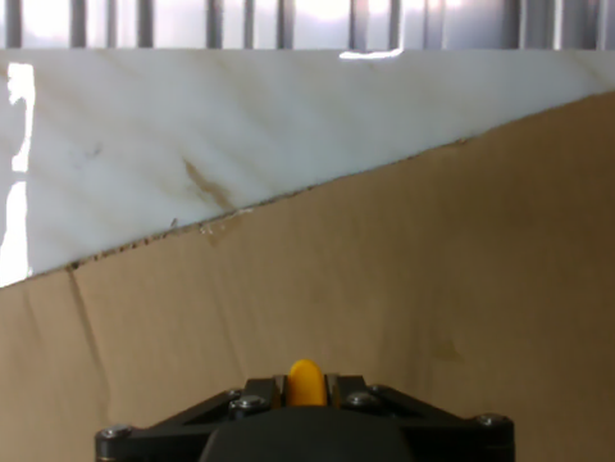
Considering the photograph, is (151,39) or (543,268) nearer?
(543,268)

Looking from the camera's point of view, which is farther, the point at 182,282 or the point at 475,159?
the point at 182,282

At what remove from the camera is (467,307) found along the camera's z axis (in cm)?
30.5

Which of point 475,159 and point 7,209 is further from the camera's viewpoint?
point 7,209

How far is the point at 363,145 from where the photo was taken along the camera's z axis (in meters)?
0.31

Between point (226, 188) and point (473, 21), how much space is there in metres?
0.16

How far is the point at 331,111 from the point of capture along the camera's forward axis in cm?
31.3

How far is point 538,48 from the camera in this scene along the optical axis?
0.30 metres

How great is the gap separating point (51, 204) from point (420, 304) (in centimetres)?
21.8

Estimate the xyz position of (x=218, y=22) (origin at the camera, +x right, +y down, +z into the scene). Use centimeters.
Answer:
(-4.9, -11.5, 31.9)

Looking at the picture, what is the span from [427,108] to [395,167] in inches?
1.40

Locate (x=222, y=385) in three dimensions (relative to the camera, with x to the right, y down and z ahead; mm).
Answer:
(-48, 86, 326)

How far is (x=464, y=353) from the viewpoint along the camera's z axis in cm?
30.7

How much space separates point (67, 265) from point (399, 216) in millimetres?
192

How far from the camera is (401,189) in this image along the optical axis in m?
0.31

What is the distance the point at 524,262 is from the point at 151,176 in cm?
20.8

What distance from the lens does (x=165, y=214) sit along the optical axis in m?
0.33

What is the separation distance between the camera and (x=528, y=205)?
29.8 centimetres

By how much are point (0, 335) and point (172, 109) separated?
167 millimetres

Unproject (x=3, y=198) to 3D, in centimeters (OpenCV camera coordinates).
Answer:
(-17.7, -1.9, 34.2)

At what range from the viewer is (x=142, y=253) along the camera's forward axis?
33.0 cm
